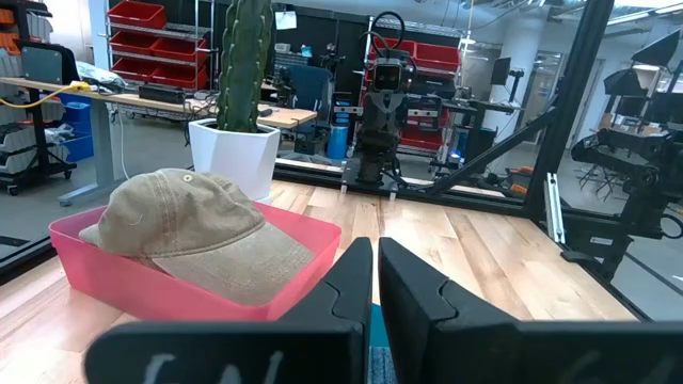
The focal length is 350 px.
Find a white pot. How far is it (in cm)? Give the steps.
Location: (236, 155)
Opposite edges: (193, 154), (273, 164)
Apparent size = sqrt((273 - 193)^2 + (164 - 154)^2) = 81 px
Actual size: about 12.9 cm
Depth = focal length * actual size / apparent size = 350 * 12.9 / 81 = 55.7 cm
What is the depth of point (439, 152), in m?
5.095
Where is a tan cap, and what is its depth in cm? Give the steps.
Location: (181, 223)
Opposite edges: (112, 193), (302, 268)
Apparent size = sqrt((302 - 112)^2 + (268 - 193)^2) = 204 px
Actual size: about 18.5 cm
Depth = focal length * actual size / apparent size = 350 * 18.5 / 204 = 31.7 cm
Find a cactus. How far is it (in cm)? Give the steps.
Location: (250, 69)
Opposite edges: (221, 62), (265, 67)
Apparent size = sqrt((265 - 221)^2 + (67 - 62)^2) = 44 px
Actual size: about 6.6 cm
Depth = focal length * actual size / apparent size = 350 * 6.6 / 44 = 52.5 cm
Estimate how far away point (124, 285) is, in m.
0.323
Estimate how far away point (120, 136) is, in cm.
299.1
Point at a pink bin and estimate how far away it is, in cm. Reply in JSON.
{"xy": [145, 292], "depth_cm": 31.5}
